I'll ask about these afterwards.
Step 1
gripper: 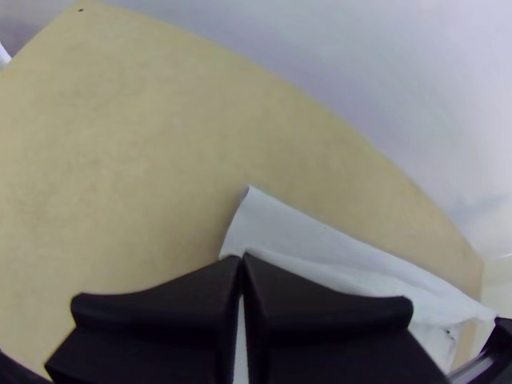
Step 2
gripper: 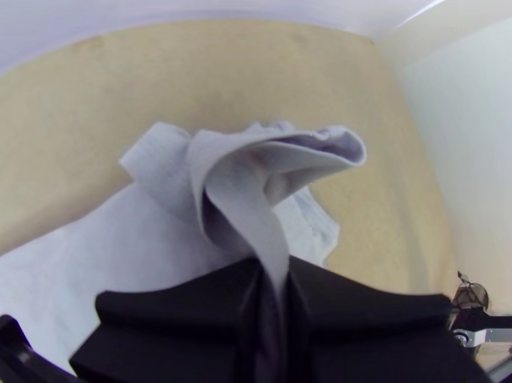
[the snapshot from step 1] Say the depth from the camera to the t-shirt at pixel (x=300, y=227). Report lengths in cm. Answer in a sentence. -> The camera sees the t-shirt at pixel (x=300, y=227) at a depth of 23.2 centimeters.
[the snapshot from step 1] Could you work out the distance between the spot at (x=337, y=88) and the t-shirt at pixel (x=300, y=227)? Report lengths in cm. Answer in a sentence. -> The direct distance between the spot at (x=337, y=88) and the t-shirt at pixel (x=300, y=227) works out to 25.5 centimeters.
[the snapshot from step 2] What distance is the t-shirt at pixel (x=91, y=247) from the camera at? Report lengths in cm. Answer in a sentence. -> From where the picture was taken, the t-shirt at pixel (x=91, y=247) is about 16.2 centimeters away.
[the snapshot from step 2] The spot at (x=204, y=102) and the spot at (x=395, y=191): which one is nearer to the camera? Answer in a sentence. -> Comparing the spot at (x=204, y=102) with the spot at (x=395, y=191), the nearer to the camera is the spot at (x=204, y=102).
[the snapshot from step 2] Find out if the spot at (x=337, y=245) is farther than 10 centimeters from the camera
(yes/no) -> yes
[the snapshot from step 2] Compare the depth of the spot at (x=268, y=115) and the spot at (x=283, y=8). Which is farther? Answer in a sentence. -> Of the spot at (x=268, y=115) and the spot at (x=283, y=8), the camera is farther from the spot at (x=283, y=8).
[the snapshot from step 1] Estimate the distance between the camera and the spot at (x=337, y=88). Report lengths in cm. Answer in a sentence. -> The z-distance from the camera to the spot at (x=337, y=88) is 35.9 centimeters.
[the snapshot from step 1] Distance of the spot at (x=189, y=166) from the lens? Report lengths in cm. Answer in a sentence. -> The spot at (x=189, y=166) lies at roughly 20.1 centimeters from the camera.
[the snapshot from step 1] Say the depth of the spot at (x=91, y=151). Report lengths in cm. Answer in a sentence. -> The scene depth at the spot at (x=91, y=151) is 16.7 centimeters.
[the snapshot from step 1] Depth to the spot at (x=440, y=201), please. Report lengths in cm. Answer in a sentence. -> The spot at (x=440, y=201) appears at a camera distance of 50.5 centimeters.
